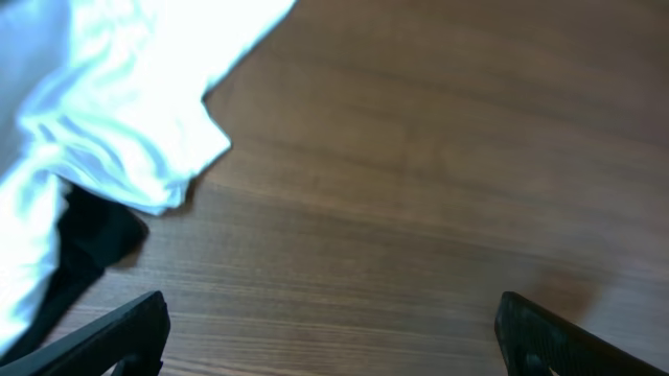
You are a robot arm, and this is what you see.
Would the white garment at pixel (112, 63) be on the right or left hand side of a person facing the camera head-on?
right
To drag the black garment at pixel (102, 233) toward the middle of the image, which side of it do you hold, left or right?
right
